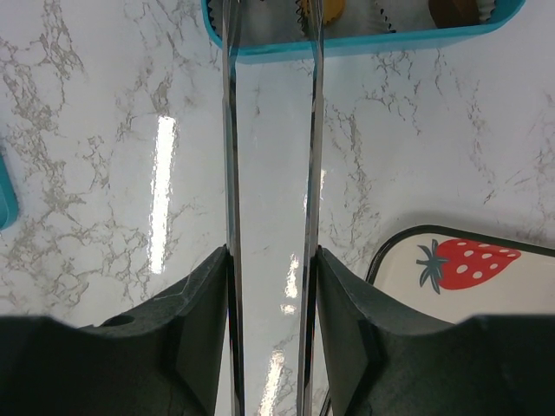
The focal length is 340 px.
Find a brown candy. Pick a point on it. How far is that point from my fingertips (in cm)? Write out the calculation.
Where the fingertips would meet: pixel (271, 256), depth ≈ 14.9 cm
Brown candy: pixel (449, 13), depth ≈ 22.3 cm
Ahead = object depth - fingertip depth = 22.3 - 14.9 = 7.4 cm
Right of the fingertips ≈ 11.7 cm
Down from the fingertips ≈ -15.1 cm
Distance = √(ahead² + right² + down²) = √(7.4² + 11.7² + (-15.1)²) = 20.5 cm
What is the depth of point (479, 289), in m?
0.31
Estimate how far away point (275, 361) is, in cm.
33.2
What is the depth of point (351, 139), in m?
0.27
